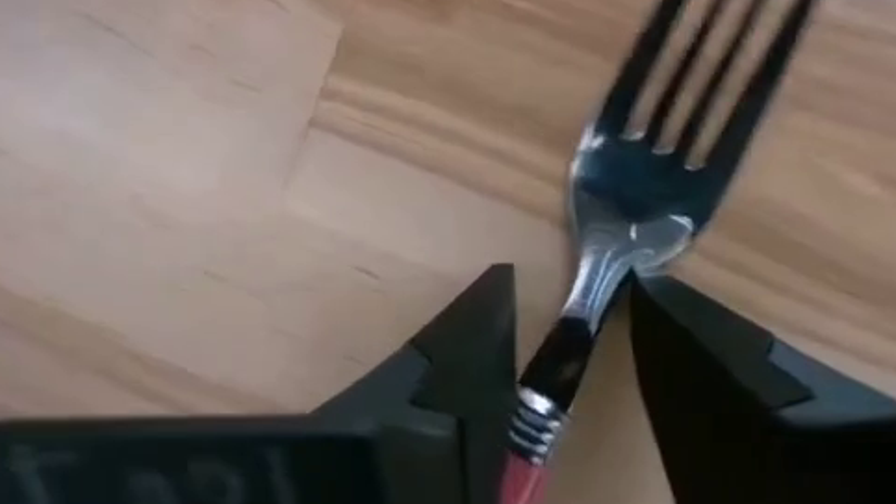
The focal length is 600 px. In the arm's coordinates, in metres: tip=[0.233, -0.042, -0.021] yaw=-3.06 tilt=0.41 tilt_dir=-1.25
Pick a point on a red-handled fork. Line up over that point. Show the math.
Red-handled fork: pixel (635, 167)
Spot straight below the gripper: (581, 287)
Error right in the image ~ 0.009 m
Error up in the image ~ 0.021 m
Image right, in the arm's axes = (cos(yaw), sin(yaw)) = (cos(-3.06), sin(-3.06)) = (-0.997, -0.082)
Image up, in the arm's axes = (-sin(yaw), cos(yaw)) = (0.082, -0.997)
Move = error right * image right + error up * image up = 0.009 * (-0.997, -0.082) + 0.021 * (0.082, -0.997) = (-0.007, -0.022) m
Target = tip + move = (0.233, -0.042) + (-0.007, -0.022) = (0.226, -0.064) m
Length of the move = sqrt((-0.007)**2 + (-0.022)**2) = 0.023 m
Lined up before the move (within 0.02 m)? 0.023 >= 0.02, so no
